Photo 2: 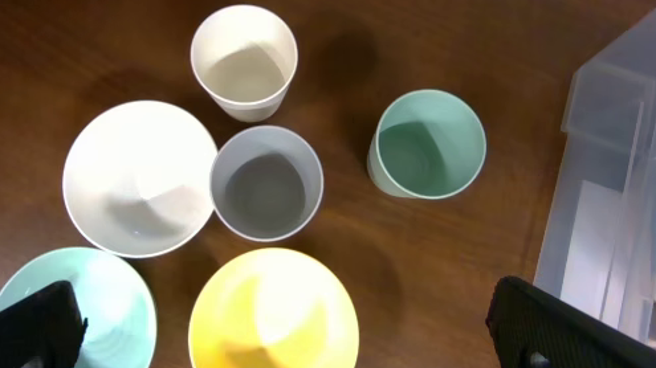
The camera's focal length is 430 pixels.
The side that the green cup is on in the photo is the right.
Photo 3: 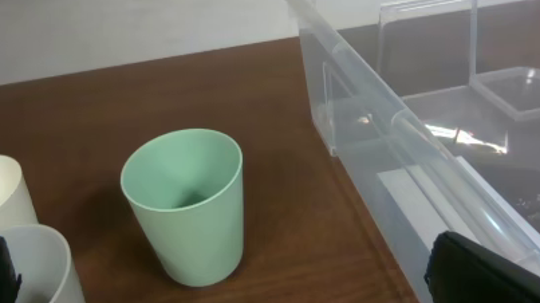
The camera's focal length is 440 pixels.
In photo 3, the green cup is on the left.
